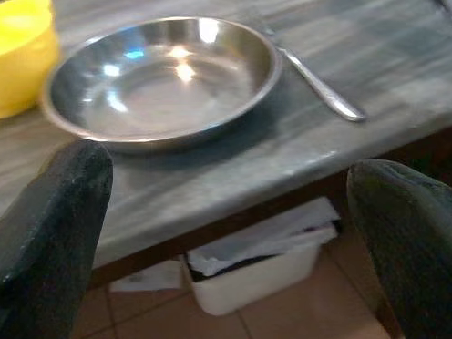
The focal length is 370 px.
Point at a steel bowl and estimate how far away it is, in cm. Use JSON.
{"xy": [161, 80], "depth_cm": 29.8}
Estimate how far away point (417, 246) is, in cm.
7.1
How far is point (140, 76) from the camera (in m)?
0.303
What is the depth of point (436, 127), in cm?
24.3
